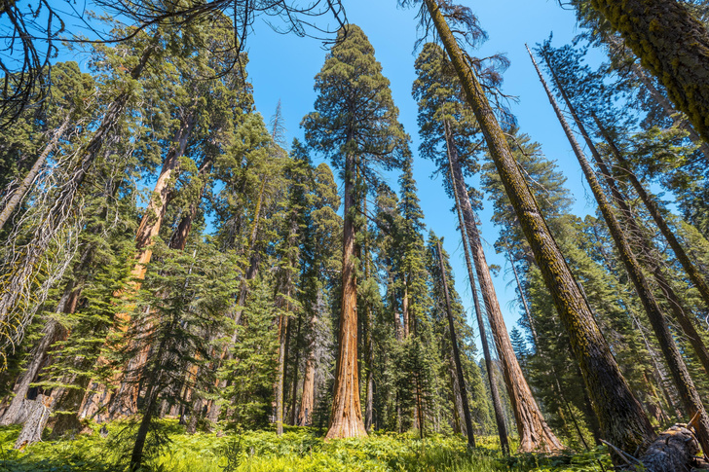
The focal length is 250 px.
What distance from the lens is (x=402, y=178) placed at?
20.7 m

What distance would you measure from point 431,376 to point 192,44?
17.5 meters

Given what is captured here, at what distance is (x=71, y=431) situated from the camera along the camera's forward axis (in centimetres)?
690

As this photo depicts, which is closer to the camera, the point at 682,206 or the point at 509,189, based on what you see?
the point at 509,189

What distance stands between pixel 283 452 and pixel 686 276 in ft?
49.7

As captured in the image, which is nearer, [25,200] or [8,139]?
[25,200]

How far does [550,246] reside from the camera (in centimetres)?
329

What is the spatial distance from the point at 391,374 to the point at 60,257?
15.2m

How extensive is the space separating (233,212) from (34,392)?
14.5m

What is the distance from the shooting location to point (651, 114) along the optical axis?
11.3m

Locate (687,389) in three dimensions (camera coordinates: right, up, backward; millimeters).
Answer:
(7702, -3563, -5777)

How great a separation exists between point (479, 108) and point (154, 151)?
44.9 ft

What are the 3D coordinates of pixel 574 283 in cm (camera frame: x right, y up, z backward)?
(276, -60, -313)

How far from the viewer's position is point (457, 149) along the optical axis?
11750 mm

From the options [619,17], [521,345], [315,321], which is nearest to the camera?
[619,17]

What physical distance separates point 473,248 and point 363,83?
847 cm

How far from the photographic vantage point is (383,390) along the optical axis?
21.3 m

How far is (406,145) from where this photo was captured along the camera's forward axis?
11688 millimetres

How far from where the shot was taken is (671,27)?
6.35ft

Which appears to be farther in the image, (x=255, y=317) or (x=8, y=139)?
(x=8, y=139)

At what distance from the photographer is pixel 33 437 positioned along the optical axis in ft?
20.5

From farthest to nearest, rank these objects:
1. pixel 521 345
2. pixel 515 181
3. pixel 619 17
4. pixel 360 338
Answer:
pixel 521 345, pixel 360 338, pixel 515 181, pixel 619 17

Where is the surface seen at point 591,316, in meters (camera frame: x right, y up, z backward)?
(2.77, -0.94, -2.91)
